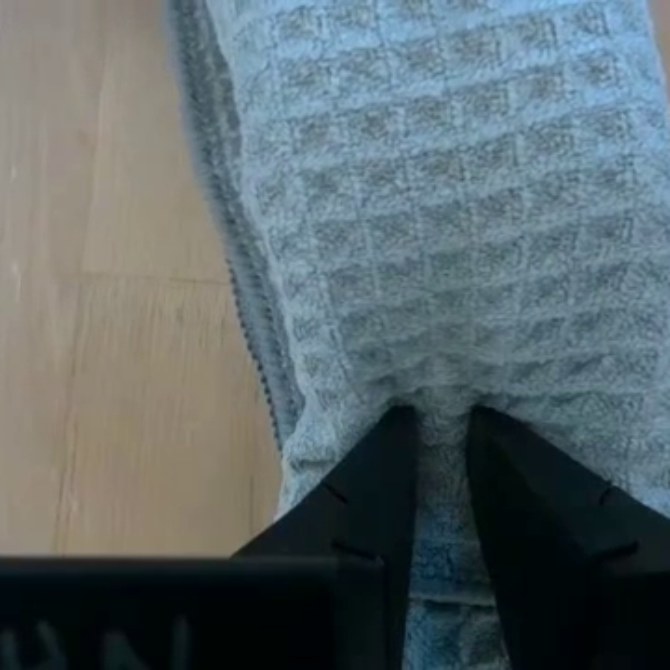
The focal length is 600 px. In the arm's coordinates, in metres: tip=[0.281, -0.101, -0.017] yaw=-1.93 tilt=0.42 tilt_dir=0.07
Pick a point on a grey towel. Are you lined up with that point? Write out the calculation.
Grey towel: pixel (434, 133)
Where the gripper would land: (438, 445)
Gap right in the image ≈ 0.003 m
Gap up in the image ≈ 0.050 m
Image right, in the arm's axes = (cos(yaw), sin(yaw)) = (cos(-1.93), sin(-1.93)) = (-0.352, -0.936)
Image up, in the arm's axes = (-sin(yaw), cos(yaw)) = (0.936, -0.352)
Move = gap right · image right + gap up · image up = 0.003 · (-0.352, -0.936) + 0.050 · (0.936, -0.352) = (0.046, -0.020) m
New position = tip + move = (0.281, -0.101) + (0.046, -0.020) = (0.327, -0.121) m
Length of the move = √(0.046² + (-0.020)²) = 0.050 m
Lined up (within 0.02 m)? 0.050 ≥ 0.02, so no
